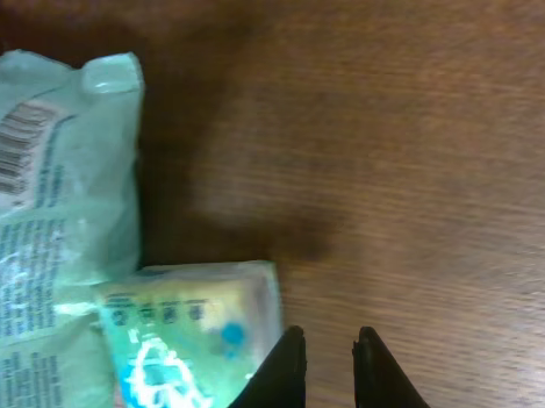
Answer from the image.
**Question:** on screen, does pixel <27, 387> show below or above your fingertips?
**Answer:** below

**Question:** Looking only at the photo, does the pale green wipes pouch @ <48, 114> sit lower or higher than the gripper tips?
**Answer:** higher

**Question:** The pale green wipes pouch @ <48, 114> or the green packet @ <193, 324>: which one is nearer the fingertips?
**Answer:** the green packet

